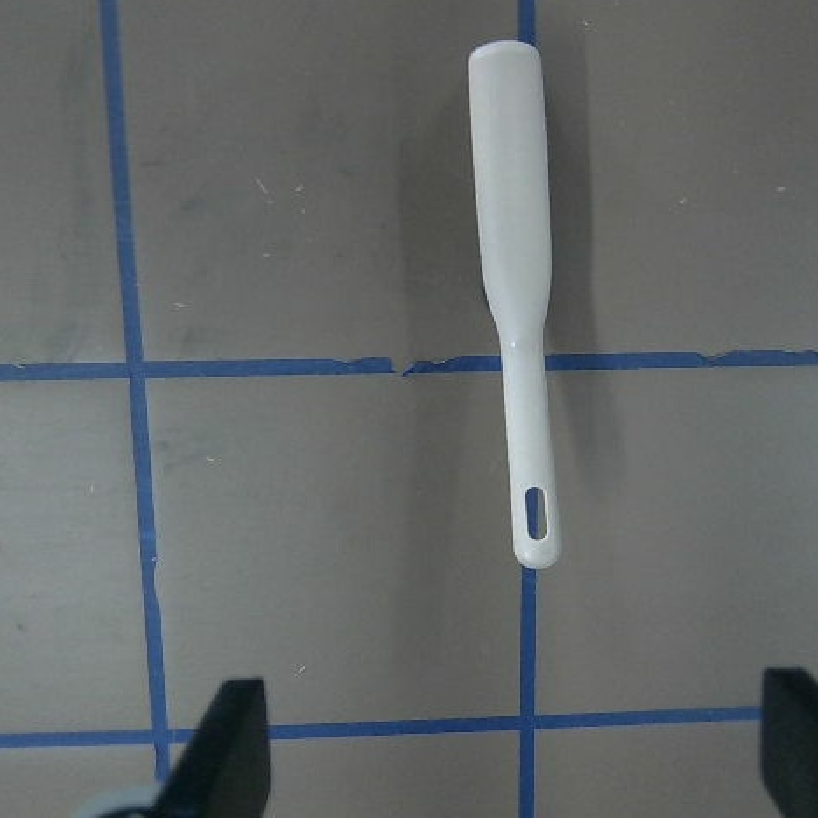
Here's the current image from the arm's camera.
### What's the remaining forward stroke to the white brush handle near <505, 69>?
11.0 in

